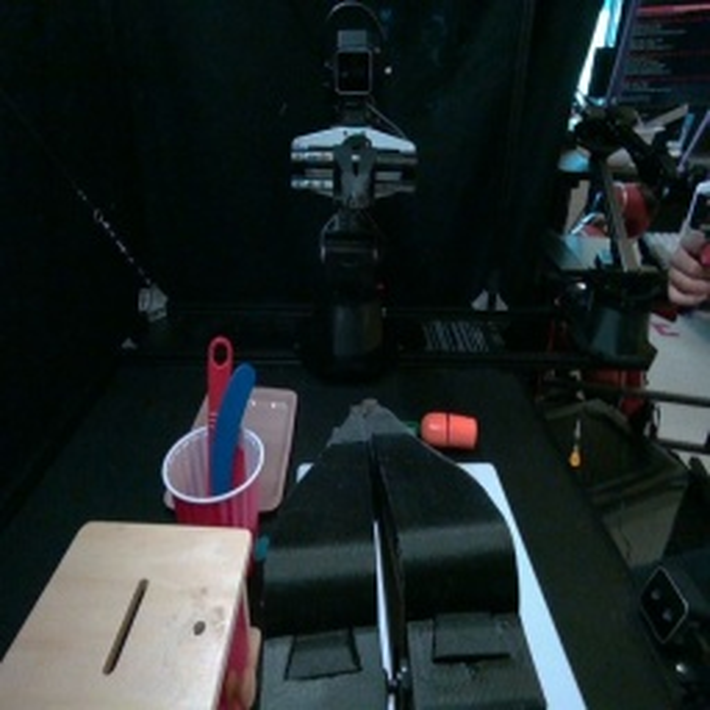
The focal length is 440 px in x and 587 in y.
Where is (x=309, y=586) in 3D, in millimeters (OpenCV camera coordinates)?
(-8, 28, 70)

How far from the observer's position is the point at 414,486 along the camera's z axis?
0.091 m

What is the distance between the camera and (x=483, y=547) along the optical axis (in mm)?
73

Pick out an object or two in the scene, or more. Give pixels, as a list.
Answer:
- red cup (214, 511)
- pale wooden box (126, 619)

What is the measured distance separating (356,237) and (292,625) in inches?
22.47

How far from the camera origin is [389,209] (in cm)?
84.7

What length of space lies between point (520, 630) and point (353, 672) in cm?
2.8

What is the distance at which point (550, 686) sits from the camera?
0.212ft

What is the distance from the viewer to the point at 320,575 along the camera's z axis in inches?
2.79

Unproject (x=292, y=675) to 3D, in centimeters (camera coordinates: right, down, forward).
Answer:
(-1.0, 3.7, 6.7)

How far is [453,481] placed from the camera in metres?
0.092

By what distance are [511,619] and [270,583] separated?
1.59 inches

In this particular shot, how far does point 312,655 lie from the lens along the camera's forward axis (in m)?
0.069

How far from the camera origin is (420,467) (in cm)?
9.9
